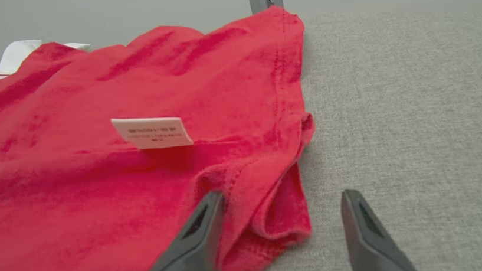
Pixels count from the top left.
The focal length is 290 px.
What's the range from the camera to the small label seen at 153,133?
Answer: 12.8 cm
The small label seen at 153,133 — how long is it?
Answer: 2.9 cm
